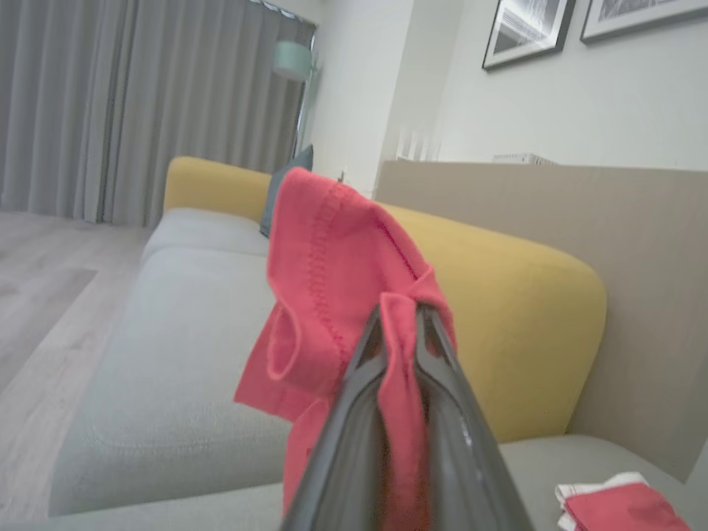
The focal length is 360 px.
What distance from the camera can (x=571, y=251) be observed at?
818 mm

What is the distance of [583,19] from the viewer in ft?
3.741

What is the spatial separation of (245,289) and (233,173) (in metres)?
1.890

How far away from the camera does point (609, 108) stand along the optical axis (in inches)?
40.37

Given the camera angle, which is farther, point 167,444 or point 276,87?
point 276,87

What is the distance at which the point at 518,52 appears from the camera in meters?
1.370

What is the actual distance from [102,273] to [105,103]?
1729 mm

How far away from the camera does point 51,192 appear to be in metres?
3.008

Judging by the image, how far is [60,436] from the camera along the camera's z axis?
2.864ft

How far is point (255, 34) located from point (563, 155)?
3.089 meters

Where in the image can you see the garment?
(327, 273)

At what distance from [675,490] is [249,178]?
2.731 m

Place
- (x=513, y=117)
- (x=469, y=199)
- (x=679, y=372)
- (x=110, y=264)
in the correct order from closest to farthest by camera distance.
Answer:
(x=679, y=372), (x=469, y=199), (x=513, y=117), (x=110, y=264)

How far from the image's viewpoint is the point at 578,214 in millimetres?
814

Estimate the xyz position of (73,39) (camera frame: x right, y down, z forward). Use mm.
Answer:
(-2043, -1652, 2844)

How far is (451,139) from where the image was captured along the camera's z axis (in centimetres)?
176.6

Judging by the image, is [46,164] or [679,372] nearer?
[679,372]

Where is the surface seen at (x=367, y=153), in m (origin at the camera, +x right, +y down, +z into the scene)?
(0.079, -0.609, 1.988)
